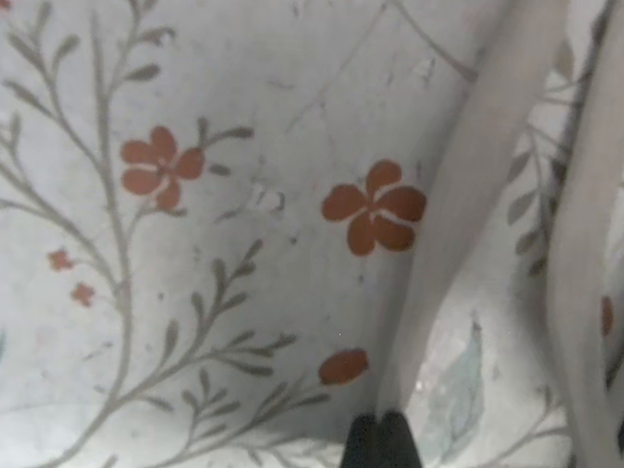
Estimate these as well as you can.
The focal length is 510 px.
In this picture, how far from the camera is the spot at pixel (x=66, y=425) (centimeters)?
10.4 cm

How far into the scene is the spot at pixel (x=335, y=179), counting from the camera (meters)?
0.086 m

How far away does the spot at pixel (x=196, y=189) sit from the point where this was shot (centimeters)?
8.7 cm

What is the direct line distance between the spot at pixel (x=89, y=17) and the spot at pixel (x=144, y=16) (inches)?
0.3 in

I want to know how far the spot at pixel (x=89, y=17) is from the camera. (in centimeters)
7.7 cm

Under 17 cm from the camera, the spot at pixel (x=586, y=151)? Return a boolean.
true

